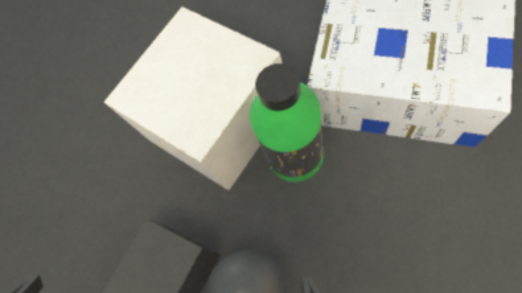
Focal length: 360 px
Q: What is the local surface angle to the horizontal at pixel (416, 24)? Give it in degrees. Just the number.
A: 0
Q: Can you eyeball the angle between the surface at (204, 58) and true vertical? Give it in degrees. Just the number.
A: 90
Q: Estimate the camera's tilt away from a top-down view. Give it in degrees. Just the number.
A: 25
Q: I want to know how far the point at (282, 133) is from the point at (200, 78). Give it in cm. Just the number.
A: 10.0
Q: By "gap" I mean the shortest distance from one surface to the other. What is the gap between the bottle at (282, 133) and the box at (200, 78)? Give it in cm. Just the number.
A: 1.0
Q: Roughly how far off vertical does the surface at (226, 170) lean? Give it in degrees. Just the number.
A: 0
